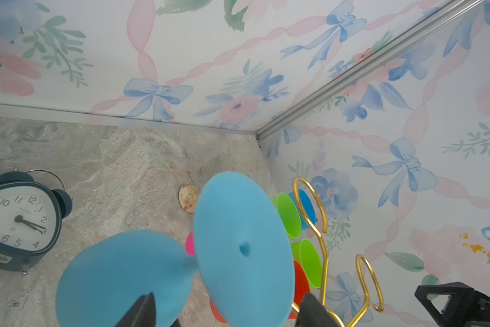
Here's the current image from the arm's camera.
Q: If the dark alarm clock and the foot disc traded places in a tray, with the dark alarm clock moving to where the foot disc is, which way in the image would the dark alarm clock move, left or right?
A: right
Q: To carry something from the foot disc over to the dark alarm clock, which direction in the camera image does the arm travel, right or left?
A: left
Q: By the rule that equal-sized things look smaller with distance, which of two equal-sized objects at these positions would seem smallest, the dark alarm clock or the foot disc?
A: the dark alarm clock
